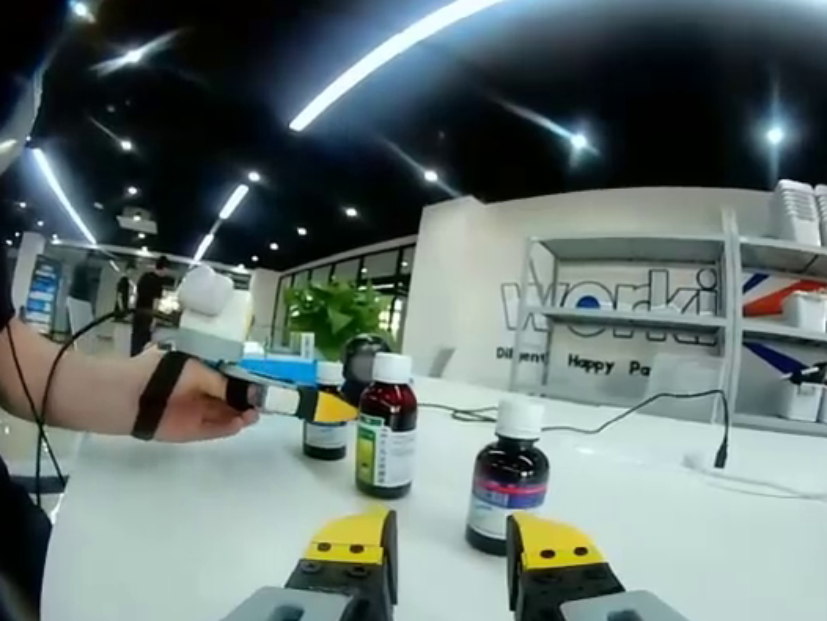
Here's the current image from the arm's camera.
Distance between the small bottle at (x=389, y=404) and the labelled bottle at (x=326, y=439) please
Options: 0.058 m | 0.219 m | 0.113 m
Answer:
0.113 m
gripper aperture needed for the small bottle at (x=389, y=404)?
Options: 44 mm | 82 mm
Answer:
44 mm
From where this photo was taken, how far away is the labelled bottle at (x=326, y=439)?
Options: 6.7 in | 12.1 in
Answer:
12.1 in
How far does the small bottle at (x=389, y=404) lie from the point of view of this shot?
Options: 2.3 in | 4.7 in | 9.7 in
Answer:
9.7 in
